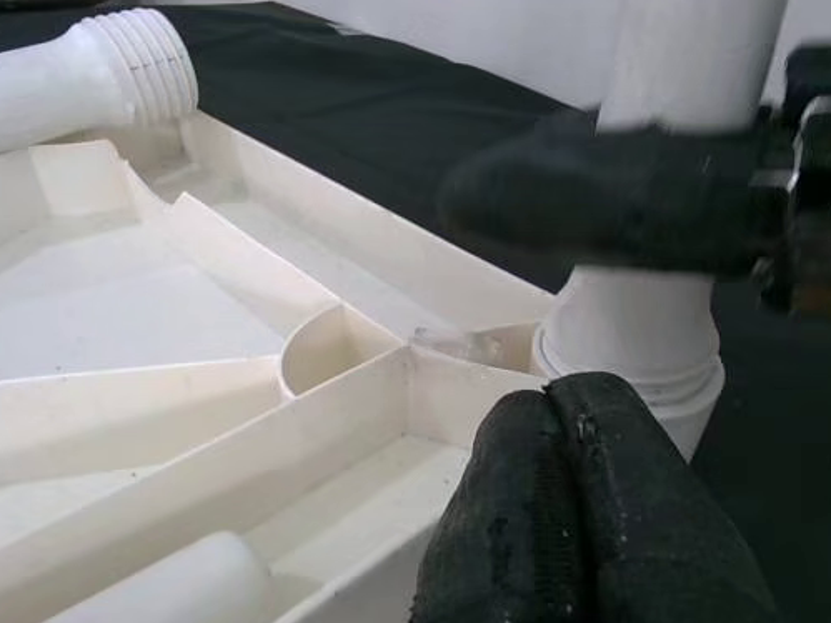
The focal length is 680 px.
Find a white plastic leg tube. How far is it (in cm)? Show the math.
Pixel: (117, 70)
Endpoints: (68, 30), (87, 126)
Span in the image = √((87 − 68)² + (126 − 30)²) = 98 px
Real span ≈ 4.3 cm
Depth = focal length × real span / span in the image = 680 × 4.3 / 98 = 29.8 cm
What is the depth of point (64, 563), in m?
0.143
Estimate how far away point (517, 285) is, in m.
0.229
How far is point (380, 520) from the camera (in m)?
0.178
